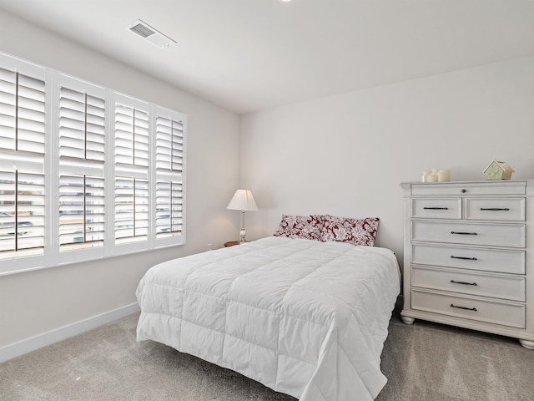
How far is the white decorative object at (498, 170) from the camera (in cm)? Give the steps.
Edge pixels: (483, 171), (514, 171)
Real size ~ 27.7 cm
Size in the image = 514 - 483 = 31 px
Focal length ~ 290 px
Depth = focal length * real size / size in the image = 290 * 27.7 / 31 = 259.1 cm
